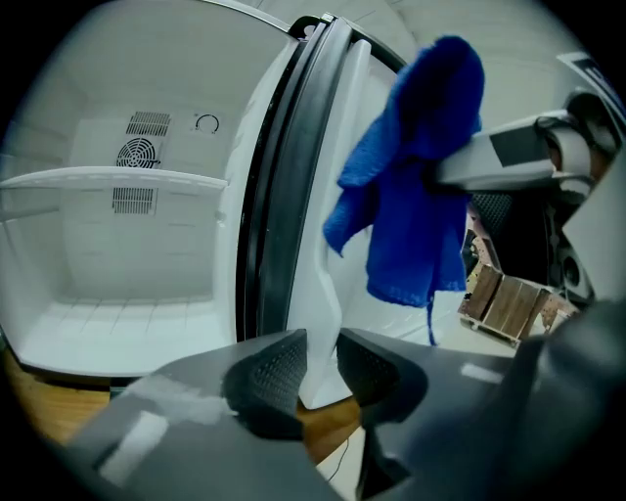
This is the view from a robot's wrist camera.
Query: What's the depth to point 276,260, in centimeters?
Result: I'd say 10.2 cm.
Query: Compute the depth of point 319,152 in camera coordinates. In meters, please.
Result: Around 0.092 m.
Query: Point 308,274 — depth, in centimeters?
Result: 10.1 cm.
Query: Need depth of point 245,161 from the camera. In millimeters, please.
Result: It's roughly 110 mm from the lens.
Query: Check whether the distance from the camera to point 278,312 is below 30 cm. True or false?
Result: True
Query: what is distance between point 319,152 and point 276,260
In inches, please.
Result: roughly 3.3 in
